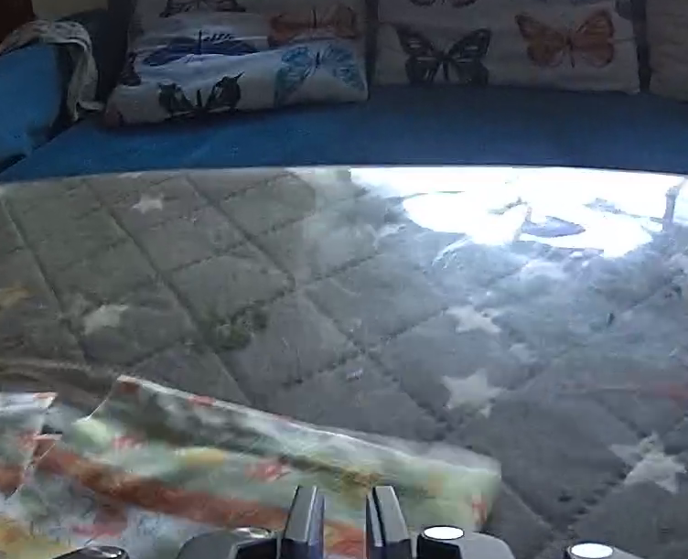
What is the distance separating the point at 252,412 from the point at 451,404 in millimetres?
72

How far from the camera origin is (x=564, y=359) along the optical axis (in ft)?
0.826

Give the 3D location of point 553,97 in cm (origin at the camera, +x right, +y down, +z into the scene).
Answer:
(44.1, -39.2, 136.3)

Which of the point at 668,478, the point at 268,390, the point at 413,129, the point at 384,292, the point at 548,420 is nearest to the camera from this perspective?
the point at 668,478

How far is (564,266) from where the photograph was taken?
11.84 inches

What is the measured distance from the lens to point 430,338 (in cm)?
26.9

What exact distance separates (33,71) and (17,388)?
4.418ft

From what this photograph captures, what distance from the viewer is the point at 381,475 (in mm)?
205

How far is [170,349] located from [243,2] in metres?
1.410

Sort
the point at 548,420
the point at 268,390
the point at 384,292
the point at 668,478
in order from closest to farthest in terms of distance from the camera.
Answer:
the point at 668,478, the point at 548,420, the point at 268,390, the point at 384,292

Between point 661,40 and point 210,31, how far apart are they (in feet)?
3.355

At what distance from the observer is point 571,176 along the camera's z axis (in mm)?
372

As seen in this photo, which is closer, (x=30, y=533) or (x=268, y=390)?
(x=30, y=533)

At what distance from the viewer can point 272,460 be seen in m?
0.220

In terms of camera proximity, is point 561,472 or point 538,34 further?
point 538,34

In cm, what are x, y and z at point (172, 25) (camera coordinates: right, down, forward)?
(-41.1, -62.2, 153.4)

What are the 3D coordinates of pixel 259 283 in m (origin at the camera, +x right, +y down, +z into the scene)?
(-0.039, 0.002, 0.315)

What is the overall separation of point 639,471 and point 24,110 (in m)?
1.457

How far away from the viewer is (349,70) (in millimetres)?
1429

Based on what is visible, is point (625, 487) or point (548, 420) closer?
point (625, 487)

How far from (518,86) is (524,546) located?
1.353m

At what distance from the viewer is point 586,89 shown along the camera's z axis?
137.0cm

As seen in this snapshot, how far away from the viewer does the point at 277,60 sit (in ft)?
4.676
